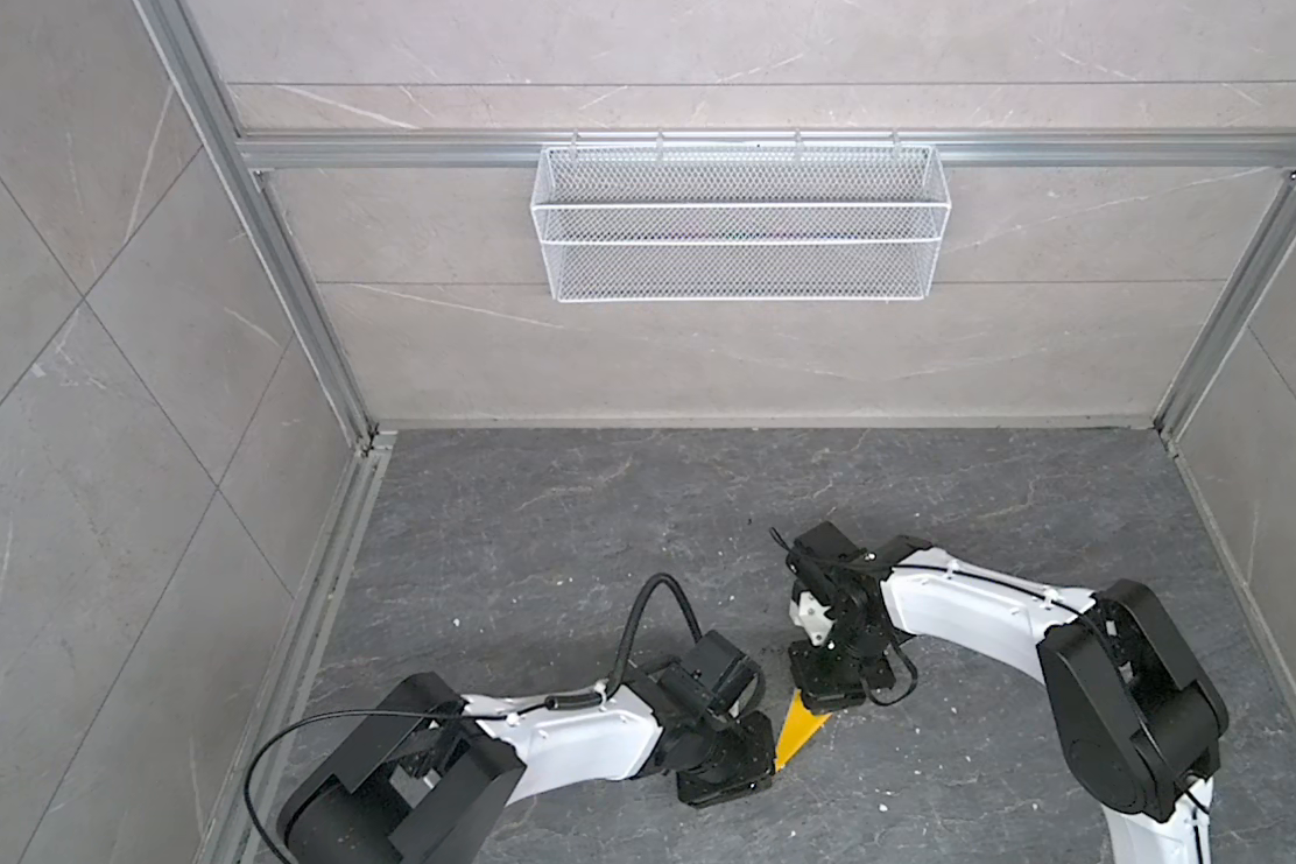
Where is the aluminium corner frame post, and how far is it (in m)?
(373, 445), 1.249 m
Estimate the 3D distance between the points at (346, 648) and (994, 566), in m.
0.799
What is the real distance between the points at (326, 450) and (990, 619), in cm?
95.7
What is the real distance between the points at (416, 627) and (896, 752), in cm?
57.8
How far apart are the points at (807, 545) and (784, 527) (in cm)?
29.6
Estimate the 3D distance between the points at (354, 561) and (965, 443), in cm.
84.8
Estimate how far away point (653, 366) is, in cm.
119.5
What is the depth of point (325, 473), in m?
1.214
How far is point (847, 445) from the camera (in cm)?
121.2
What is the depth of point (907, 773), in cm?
90.4
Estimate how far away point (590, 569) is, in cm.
107.8
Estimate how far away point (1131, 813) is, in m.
0.547
